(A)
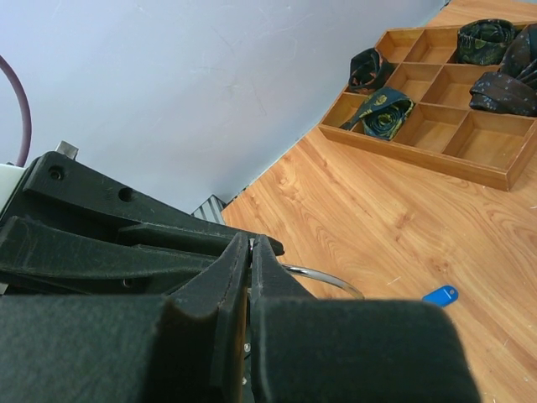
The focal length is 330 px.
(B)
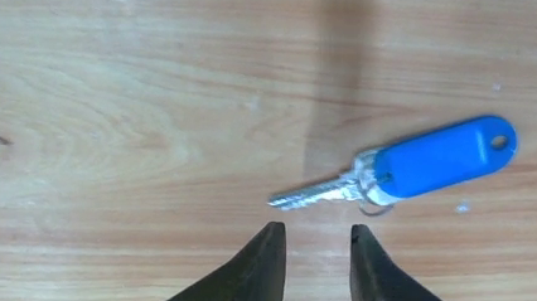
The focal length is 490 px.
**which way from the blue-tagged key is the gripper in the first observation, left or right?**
left

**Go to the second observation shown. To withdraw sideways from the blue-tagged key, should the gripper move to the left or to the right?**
left

